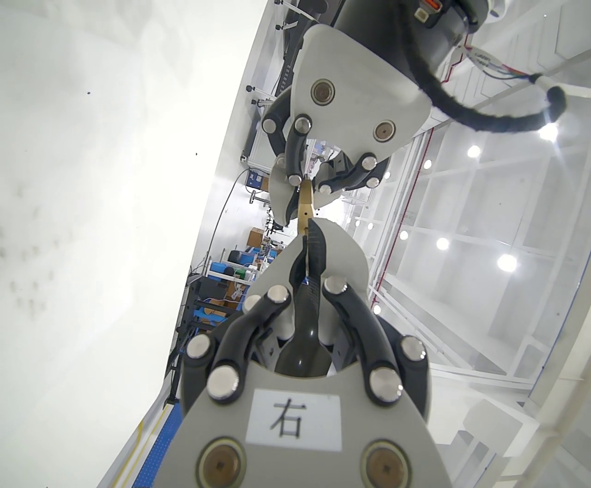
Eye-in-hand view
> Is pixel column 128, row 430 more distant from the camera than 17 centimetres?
yep
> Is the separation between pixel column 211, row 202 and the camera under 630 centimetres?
yep
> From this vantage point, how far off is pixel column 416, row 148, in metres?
Roughly 7.128 metres from the viewpoint.
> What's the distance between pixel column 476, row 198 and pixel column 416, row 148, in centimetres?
Around 269.8 centimetres.
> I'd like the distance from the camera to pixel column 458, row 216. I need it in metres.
It's roughly 5.631 metres from the lens.
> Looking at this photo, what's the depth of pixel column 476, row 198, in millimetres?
About 5312 millimetres from the camera.
